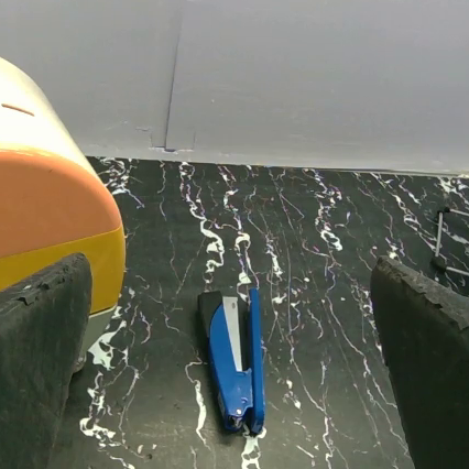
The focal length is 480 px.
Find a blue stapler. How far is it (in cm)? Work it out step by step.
Pixel: (230, 320)
Edges: (210, 364), (261, 360)
Apparent size = √((261 − 210)² + (364 − 360)²) = 51 px
Real size ≈ 4.7 cm
Distance = focal length × real size / apparent size = 480 × 4.7 / 51 = 44.2 cm
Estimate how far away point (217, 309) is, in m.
0.489
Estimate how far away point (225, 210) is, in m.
0.671
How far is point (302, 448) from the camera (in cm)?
41.6
